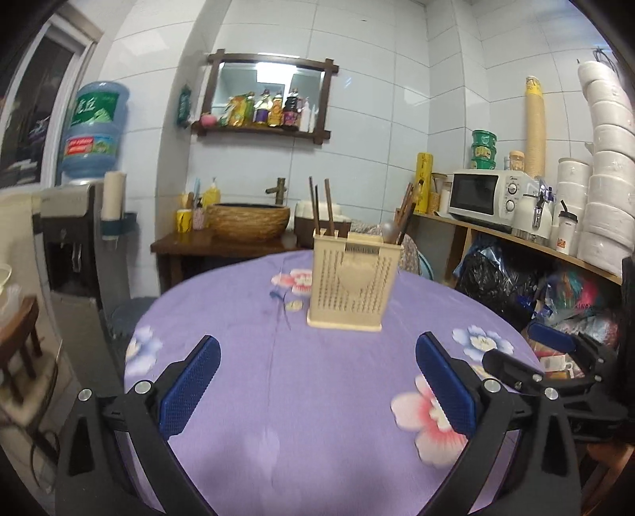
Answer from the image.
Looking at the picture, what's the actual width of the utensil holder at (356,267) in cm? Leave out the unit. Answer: 13.2
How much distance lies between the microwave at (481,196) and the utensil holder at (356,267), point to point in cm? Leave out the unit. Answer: 93.3
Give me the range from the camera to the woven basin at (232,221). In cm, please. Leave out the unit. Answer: 89.5
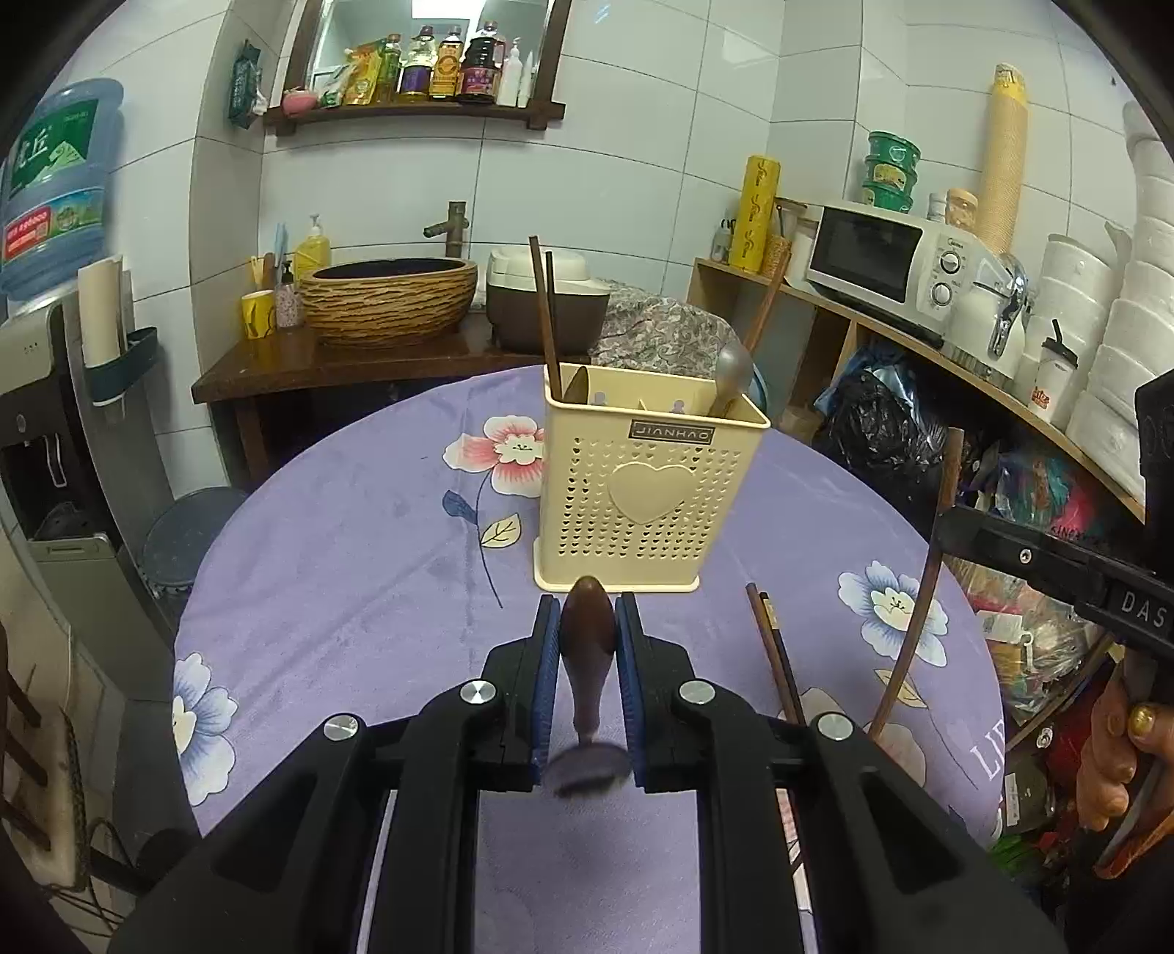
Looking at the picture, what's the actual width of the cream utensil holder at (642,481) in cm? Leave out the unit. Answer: 13.0
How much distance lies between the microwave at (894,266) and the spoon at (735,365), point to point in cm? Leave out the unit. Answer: 81.9
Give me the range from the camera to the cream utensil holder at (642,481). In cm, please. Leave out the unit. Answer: 28.2
